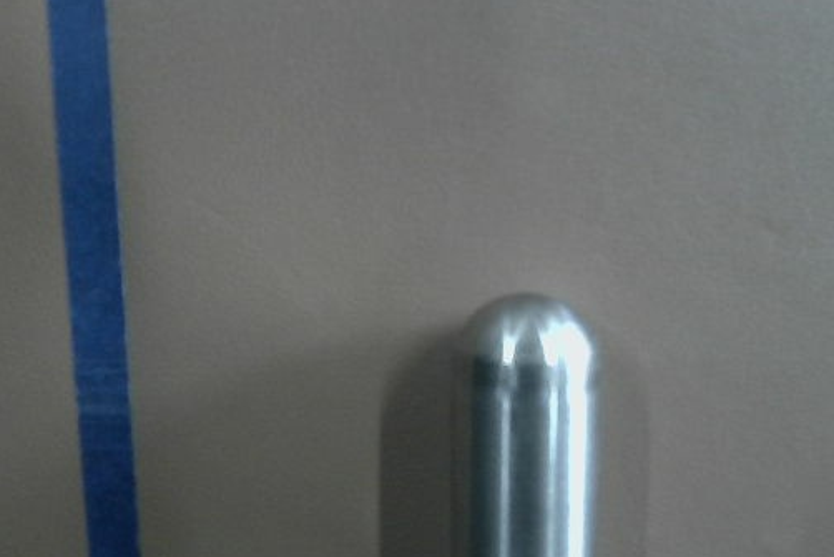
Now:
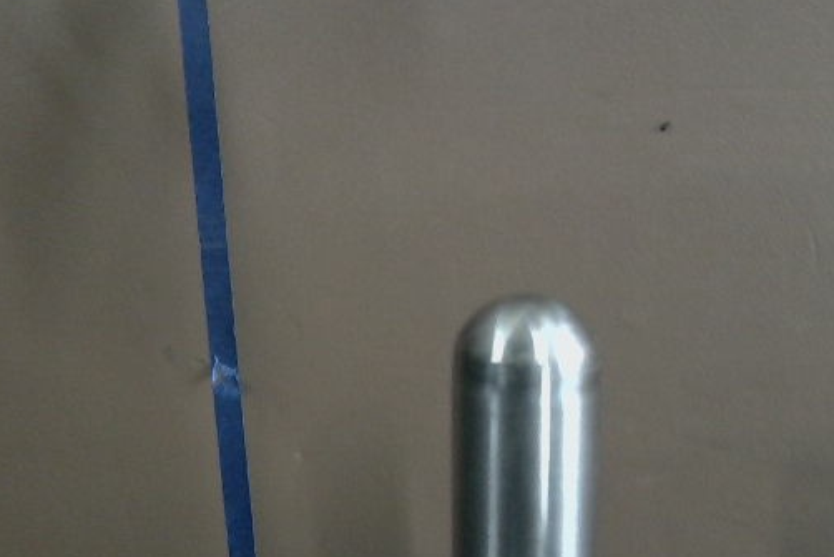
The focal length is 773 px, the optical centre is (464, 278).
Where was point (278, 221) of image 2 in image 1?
[226, 378]
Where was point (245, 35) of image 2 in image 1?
[178, 60]
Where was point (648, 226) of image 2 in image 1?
[817, 422]
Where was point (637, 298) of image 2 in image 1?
[786, 518]
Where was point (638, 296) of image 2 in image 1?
[789, 516]
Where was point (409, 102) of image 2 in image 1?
[470, 207]
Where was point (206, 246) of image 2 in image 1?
[91, 409]
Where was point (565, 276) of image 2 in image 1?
[689, 486]
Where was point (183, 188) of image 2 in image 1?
[49, 311]
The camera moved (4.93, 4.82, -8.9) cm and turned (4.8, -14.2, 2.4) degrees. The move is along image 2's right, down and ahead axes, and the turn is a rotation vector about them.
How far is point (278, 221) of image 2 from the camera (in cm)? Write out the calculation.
Match in image 1: (226, 378)
Lens distortion: small
Corrected for the turn = (226, 378) rotated by (-4.8, 14.2, -2.4) degrees = (428, 445)
Disparity in y = 445 - 221 = 224 px
Pixels from centre = 445 - 278 = 167 px
Depth = (focal length * move down - pixels from centre * move ahead) / disparity = (773 * 4.82 - 167 * (-8.9)) / 224 = (3725.86 - (-1486.3)) / 224 = 5212.16 / 224 = 23.3 cm
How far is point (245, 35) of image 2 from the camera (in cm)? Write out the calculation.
Match in image 1: (178, 60)
Lens distortion: small
Corrected for the turn = (178, 60) rotated by (-4.8, 14.2, -2.4) degrees = (378, 146)
Disparity in x = 378 - 245 = 133 px
Pixels from centre = 378 - 464 = -86 px
Depth = (focal length * move right - pixels from centre * move ahead) / disparity = (773 * 4.93 - (-86) * (-8.9)) / 133 = (3810.89 - 765.4) / 133 = 3045.49 / 133 = 22.9 cm
